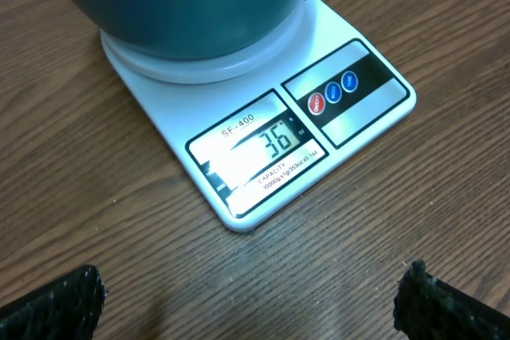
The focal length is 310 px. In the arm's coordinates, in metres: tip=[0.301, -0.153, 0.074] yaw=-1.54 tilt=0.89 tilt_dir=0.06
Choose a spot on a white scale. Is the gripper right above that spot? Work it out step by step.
White scale: pixel (266, 111)
Where the gripper would land: (257, 298)
Error right in the picture ≈ 0.005 m
Error up in the picture ≈ 0.106 m
Picture right, in the arm's axes = (cos(yaw), sin(yaw)) = (cos(-1.54), sin(-1.54)) = (0.031, -1.000)
Picture up, in the arm's axes = (-sin(yaw), cos(yaw)) = (1.000, 0.031)
Move = error right × picture right + error up × picture up = 0.005 × (0.031, -1.000) + 0.106 × (1.000, 0.031) = (0.106, -0.002) m
Target = tip + move = (0.301, -0.153) + (0.106, -0.002) = (0.407, -0.155) m
Distance to move = √(0.106² + (-0.002)²) = 0.106 m
Lined up (within 0.02 m)? 0.106 ≥ 0.02, so no
